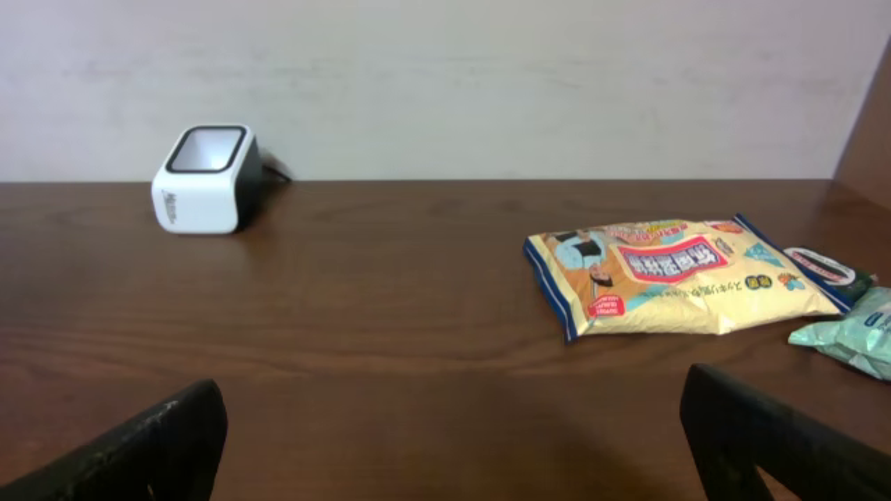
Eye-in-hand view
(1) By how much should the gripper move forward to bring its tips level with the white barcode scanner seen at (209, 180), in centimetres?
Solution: approximately 37 cm
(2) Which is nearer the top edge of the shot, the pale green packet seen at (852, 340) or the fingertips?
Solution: the pale green packet seen at (852, 340)
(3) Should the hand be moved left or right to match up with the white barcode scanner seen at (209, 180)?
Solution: left
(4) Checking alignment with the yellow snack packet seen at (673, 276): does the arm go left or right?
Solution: right
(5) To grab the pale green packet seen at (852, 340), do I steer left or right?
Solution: right
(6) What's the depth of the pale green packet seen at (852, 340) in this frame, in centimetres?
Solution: approximately 32 cm
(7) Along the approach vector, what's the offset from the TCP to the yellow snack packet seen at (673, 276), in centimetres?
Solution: approximately 25 cm
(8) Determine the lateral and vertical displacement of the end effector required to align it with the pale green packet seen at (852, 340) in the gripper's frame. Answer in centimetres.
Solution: 29 cm right, then 12 cm down
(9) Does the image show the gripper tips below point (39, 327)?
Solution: yes
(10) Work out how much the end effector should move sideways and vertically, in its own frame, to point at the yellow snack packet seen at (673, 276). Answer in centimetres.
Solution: 19 cm right, then 10 cm down
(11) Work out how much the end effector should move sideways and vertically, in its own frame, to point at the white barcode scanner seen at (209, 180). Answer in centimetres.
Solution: 24 cm left, then 6 cm down
